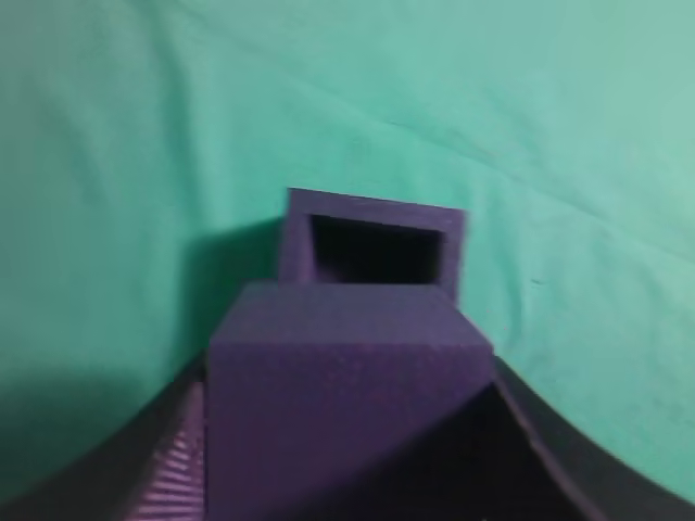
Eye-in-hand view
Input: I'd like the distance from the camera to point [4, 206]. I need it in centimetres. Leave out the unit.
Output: 32.9
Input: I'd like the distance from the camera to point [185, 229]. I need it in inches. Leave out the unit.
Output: 12.7
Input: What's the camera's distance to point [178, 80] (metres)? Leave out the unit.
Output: 0.331
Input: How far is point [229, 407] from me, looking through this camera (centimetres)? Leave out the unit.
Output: 9.5
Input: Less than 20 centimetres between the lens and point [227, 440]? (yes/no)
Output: yes
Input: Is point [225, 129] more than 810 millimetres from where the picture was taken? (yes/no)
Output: no
